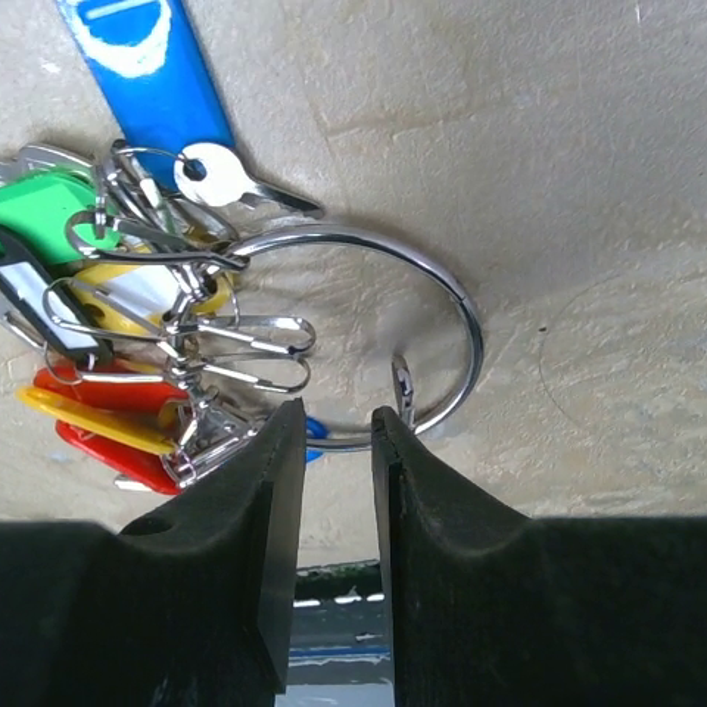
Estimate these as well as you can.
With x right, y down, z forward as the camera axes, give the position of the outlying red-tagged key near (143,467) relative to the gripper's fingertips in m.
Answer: (-0.062, 0.018, 0.035)
